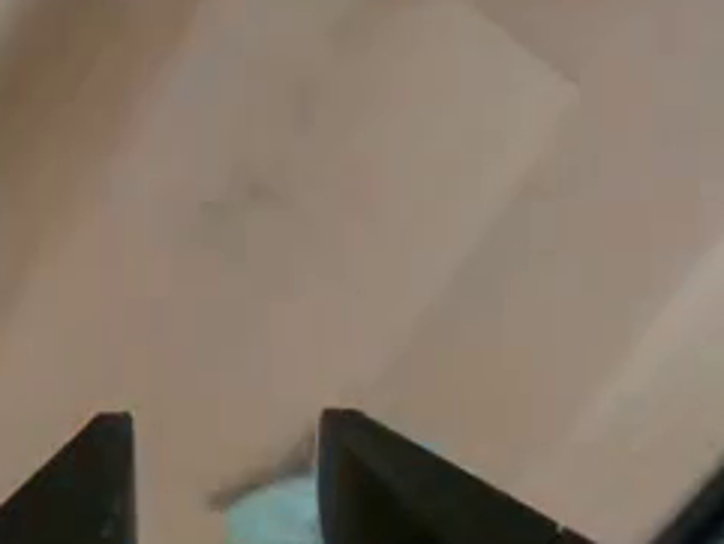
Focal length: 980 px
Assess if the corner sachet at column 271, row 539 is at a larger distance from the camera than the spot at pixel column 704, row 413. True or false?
false
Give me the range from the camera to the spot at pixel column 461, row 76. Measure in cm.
17.6 cm
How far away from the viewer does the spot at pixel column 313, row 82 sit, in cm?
16.5 cm
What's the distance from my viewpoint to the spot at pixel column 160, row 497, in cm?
18.8 cm
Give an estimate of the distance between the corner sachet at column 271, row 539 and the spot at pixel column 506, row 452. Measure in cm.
5.3 cm
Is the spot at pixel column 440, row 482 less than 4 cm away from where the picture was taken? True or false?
false
